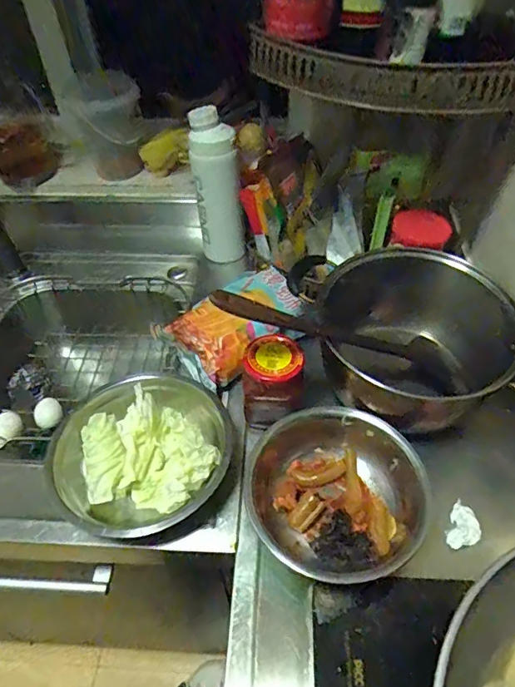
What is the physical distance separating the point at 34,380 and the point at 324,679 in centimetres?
59.4

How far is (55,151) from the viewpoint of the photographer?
2.799 feet

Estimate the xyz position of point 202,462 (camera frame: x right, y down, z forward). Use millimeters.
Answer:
(-59, 128, 522)

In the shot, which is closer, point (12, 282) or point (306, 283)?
point (306, 283)

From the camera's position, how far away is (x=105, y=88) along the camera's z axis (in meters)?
0.683

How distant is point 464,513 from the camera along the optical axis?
533 millimetres

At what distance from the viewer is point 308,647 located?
451mm

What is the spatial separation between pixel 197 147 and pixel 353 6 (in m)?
0.269

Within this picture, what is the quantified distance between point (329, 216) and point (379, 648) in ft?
1.703

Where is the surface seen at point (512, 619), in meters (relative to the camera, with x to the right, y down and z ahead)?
(0.212, 0.229, 0.402)

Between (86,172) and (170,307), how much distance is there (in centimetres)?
33.7

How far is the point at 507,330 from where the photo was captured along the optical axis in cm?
58.2

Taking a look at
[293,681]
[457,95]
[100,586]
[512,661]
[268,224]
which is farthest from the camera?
[268,224]

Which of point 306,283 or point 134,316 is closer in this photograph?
point 306,283

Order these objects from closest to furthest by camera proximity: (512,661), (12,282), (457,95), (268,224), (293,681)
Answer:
(512,661), (293,681), (457,95), (268,224), (12,282)

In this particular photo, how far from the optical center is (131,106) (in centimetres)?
77.3

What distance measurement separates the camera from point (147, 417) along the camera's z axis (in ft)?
1.886

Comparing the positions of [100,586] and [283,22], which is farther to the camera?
[100,586]

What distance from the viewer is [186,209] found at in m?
0.869

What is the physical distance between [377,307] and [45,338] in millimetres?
595

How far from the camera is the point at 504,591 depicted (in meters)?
0.414

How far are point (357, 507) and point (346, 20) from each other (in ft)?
1.838

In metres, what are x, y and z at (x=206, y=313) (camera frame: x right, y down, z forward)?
(-0.066, -0.040, 0.631)
